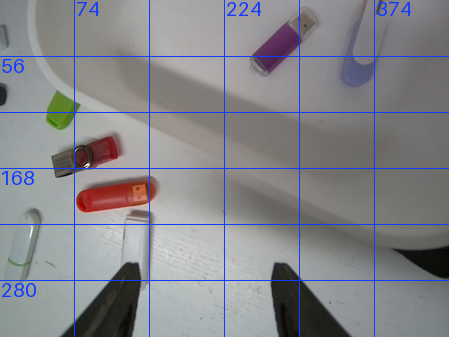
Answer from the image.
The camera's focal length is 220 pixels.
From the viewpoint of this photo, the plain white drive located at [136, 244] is 167 mm away.
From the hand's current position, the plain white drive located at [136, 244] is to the left.
